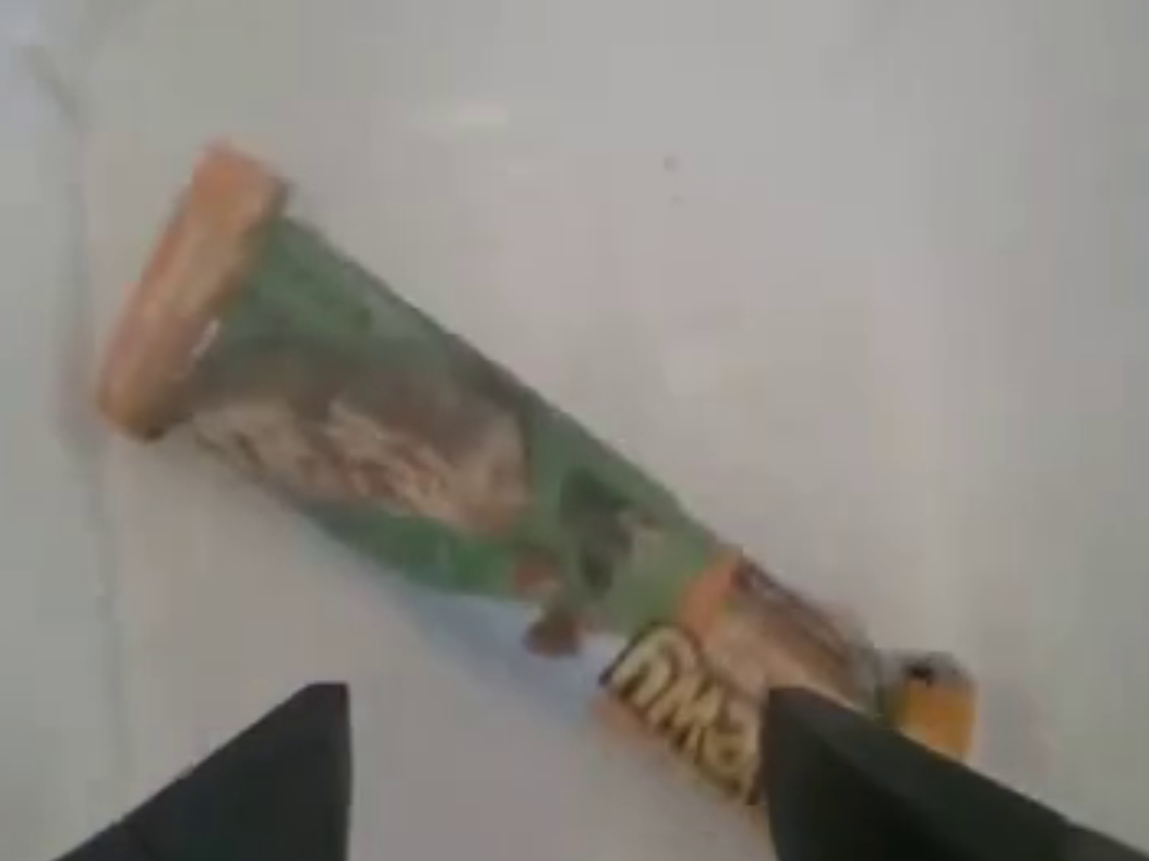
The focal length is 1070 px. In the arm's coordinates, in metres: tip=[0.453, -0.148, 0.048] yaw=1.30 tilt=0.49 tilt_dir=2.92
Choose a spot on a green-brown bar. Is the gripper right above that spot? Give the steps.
Green-brown bar: pixel (489, 486)
Spot straight below the gripper: (537, 756)
Offset right in the picture ≈ -0.007 m
Offset up in the picture ≈ 0.036 m
Picture right, in the arm's axes = (cos(yaw), sin(yaw)) = (cos(1.30), sin(1.30)) = (0.267, 0.964)
Picture up, in the arm's axes = (-sin(yaw), cos(yaw)) = (-0.964, 0.267)
Move = offset right × picture right + offset up × picture up = -0.007 × (0.267, 0.964) + 0.036 × (-0.964, 0.267) = (-0.037, 0.003) m
Goal = tip + move = (0.453, -0.148) + (-0.037, 0.003) = (0.416, -0.145) m
Length of the move = √((-0.037)² + 0.003²) = 0.037 m
Lined up (within 0.02 m)? 0.037 ≥ 0.02, so no
